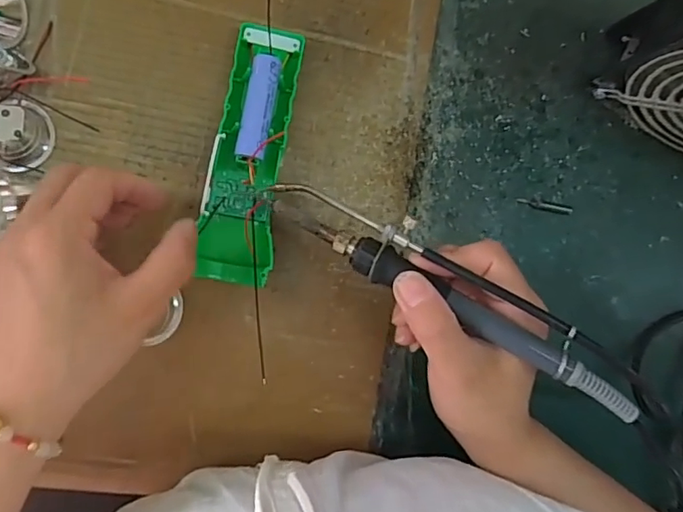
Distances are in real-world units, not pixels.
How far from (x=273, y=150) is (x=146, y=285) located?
4.73 inches

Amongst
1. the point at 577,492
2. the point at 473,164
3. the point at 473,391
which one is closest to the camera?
the point at 473,391

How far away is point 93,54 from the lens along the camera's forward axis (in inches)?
12.18

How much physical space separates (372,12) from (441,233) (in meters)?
0.158

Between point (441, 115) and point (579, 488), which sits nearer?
point (579, 488)

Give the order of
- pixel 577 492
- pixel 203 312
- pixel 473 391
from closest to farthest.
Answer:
pixel 473 391 → pixel 577 492 → pixel 203 312

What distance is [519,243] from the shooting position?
1.238 ft

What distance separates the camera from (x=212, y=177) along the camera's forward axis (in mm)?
306

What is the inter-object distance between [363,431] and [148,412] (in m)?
0.133

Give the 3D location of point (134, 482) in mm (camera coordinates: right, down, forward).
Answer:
(-120, 127, 321)

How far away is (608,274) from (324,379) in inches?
8.38

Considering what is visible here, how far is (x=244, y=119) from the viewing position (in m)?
0.305

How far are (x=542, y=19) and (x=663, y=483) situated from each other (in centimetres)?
31.9

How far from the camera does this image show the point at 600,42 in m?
0.369

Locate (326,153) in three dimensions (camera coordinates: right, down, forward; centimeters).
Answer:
(-1.1, -6.9, 34.3)

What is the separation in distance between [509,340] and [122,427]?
222 mm

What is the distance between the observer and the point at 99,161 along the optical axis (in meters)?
0.315

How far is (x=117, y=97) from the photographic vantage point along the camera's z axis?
1.031 ft

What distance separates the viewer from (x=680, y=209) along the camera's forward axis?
0.393m

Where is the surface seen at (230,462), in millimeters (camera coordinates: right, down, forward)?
(-68, 121, 338)

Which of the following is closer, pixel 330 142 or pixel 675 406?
pixel 330 142

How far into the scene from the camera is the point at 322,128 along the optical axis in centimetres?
34.2
